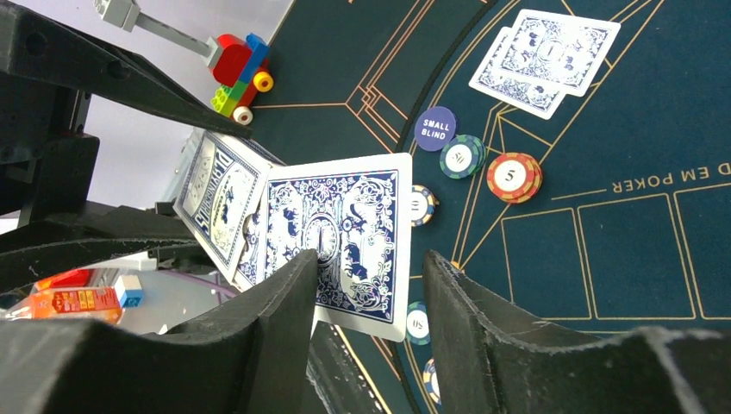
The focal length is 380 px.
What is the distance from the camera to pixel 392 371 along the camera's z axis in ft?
1.300

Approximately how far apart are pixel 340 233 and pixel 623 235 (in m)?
0.248

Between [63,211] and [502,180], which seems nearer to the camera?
[63,211]

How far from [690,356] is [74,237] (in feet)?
0.721

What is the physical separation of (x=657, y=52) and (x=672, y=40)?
11 mm

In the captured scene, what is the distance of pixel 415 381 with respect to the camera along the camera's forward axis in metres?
0.375

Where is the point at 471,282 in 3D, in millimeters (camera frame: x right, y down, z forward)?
(28, 20, 105)

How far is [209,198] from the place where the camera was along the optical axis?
210 millimetres

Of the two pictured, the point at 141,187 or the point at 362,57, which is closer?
the point at 362,57

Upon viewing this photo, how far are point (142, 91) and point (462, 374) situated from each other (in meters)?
0.179

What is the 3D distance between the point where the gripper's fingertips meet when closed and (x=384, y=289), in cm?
2.1

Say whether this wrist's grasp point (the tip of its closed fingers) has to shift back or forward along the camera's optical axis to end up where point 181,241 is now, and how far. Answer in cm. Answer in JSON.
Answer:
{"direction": "forward", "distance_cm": 6.7}

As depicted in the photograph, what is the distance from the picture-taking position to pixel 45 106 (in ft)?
0.523

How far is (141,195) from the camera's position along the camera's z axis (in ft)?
2.390

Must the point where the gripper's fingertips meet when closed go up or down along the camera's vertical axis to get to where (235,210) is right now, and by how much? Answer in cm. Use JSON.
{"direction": "up", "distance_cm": 2.7}

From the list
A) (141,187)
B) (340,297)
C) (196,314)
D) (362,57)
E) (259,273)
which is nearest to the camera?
(340,297)

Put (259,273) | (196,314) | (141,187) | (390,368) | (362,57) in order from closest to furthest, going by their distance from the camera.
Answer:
(259,273) → (390,368) → (362,57) → (196,314) → (141,187)

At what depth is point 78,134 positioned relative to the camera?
0.186m

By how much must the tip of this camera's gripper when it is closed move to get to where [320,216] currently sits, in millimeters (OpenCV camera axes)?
(-19, -25, 2)

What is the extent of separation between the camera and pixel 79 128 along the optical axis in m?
0.191

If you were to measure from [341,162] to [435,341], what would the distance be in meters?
0.073

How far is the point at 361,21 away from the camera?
47.7cm

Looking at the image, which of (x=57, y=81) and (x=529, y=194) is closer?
(x=57, y=81)

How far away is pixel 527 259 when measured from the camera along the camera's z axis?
0.323 meters

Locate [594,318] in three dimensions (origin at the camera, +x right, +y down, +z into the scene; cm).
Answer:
(17.3, 8.3, 28.9)

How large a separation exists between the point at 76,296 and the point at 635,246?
0.898 m

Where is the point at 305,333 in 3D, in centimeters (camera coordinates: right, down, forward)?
(-2.1, 3.9, 11.9)
